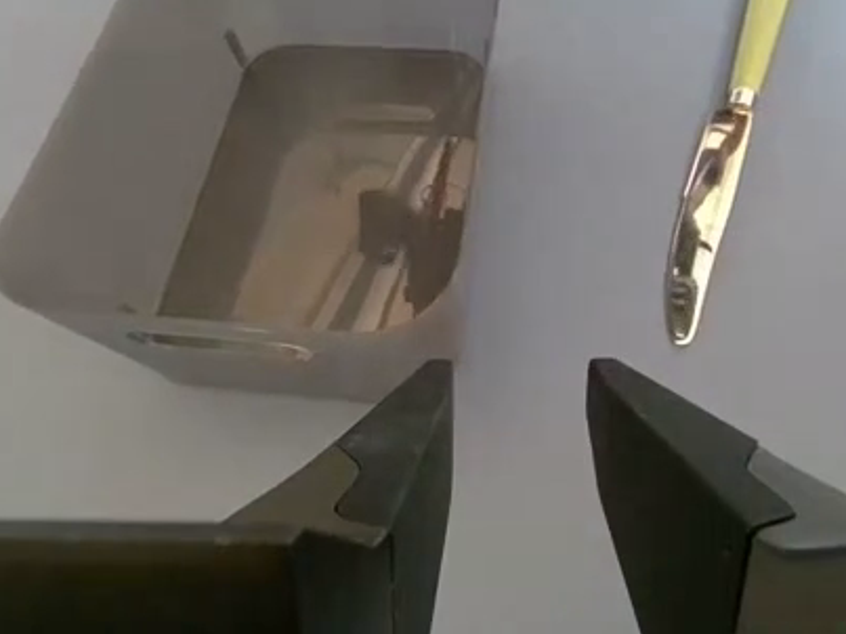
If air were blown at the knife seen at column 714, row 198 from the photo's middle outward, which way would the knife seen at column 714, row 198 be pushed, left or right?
right
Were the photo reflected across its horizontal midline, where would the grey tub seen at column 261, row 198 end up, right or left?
left
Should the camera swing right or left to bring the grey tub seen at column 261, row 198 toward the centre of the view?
left
